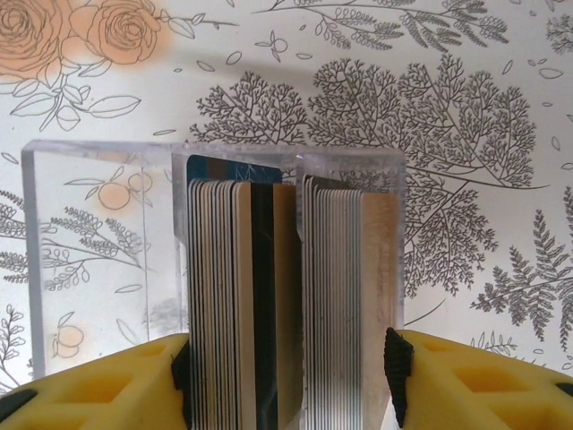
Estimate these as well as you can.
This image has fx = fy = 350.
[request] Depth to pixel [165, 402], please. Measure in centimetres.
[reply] The depth is 6.9 centimetres.
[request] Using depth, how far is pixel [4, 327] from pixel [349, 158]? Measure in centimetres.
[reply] Best guess: 16.0 centimetres.
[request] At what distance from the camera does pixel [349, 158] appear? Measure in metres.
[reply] The camera is 0.151 metres from pixel [349, 158].
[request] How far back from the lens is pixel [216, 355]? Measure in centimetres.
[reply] Its depth is about 7.8 centimetres.
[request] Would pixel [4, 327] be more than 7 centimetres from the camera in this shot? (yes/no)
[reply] Yes
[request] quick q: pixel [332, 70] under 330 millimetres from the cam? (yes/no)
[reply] Yes
